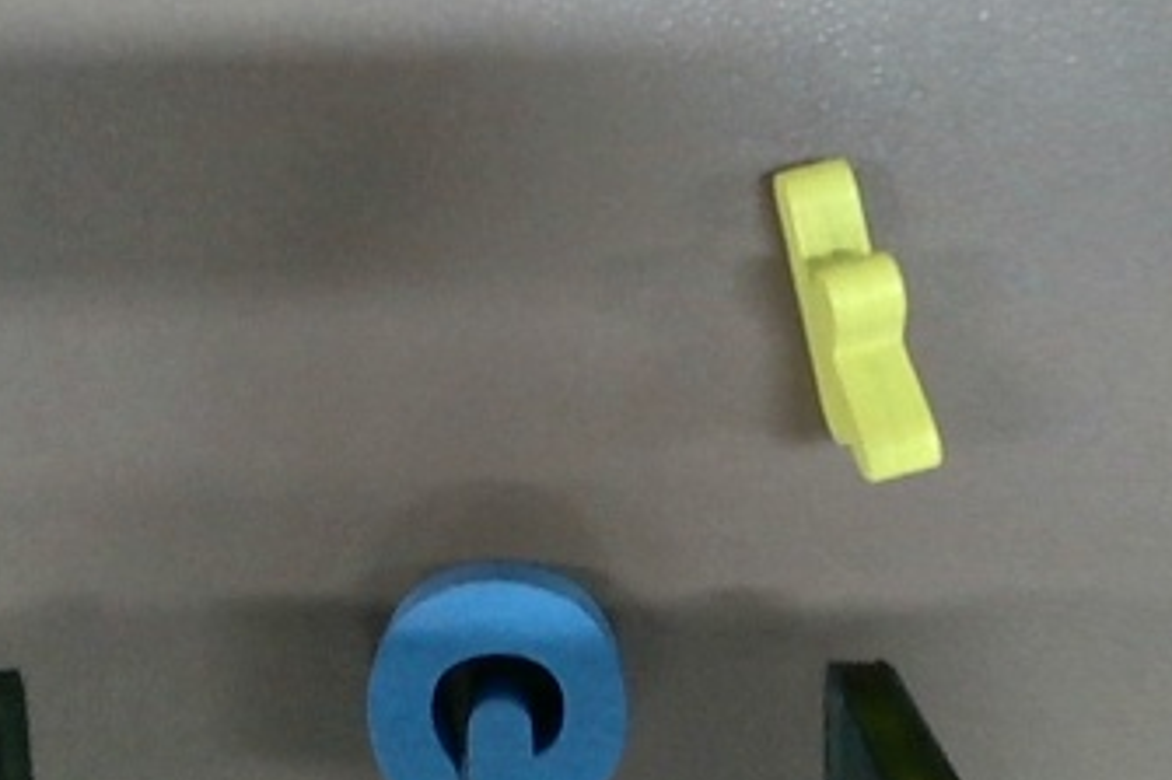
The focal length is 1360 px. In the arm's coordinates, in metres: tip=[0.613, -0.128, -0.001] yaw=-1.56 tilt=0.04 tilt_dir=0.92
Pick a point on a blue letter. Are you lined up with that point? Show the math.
Blue letter: pixel (495, 697)
Where the gripper would land: (429, 686)
Offset right in the image ≈ 0.008 m
Offset up in the image ≈ -0.001 m
Image right, in the arm's axes = (cos(yaw), sin(yaw)) = (cos(-1.56), sin(-1.56)) = (0.011, -1.000)
Image up, in the arm's axes = (-sin(yaw), cos(yaw)) = (1.000, 0.011)
Move = offset right · image right + offset up · image up = 0.008 · (0.011, -1.000) + (-0.001) · (1.000, 0.011) = (-0.001, -0.008) m
Target = tip + move = (0.613, -0.128) + (-0.001, -0.008) = (0.612, -0.136) m
Length of the move = √((-0.001)² + (-0.008)²) = 0.008 m
Lined up (within 0.02 m)? 0.008 < 0.02, so yes
